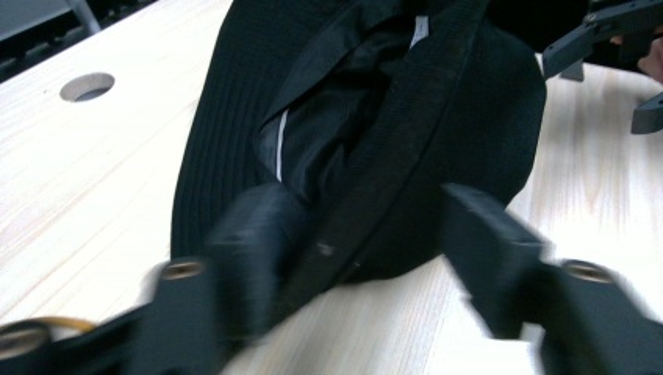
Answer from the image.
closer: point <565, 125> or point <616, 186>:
Point <616, 186>.
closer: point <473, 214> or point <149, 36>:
Point <473, 214>.
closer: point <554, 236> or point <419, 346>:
Point <419, 346>.
